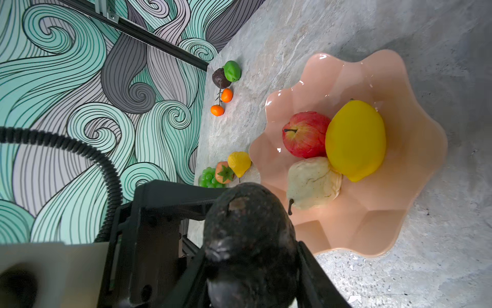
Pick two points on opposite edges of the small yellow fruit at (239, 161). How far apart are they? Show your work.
Real span ≈ 5.2 cm
Endpoints: (232, 152), (246, 170)
Apparent span = √((246 − 232)² + (170 − 152)²) = 23 px
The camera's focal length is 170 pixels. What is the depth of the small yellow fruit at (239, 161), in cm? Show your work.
Depth = focal length × real span ÷ apparent span = 170 × 5.2 ÷ 23 = 38.4 cm
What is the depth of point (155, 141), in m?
0.694
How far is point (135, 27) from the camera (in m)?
0.664
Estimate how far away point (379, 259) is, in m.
0.209
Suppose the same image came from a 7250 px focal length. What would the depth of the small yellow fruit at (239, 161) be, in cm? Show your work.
Depth = focal length × real span ÷ apparent span = 7250 × 5.2 ÷ 23 = 1639.1 cm
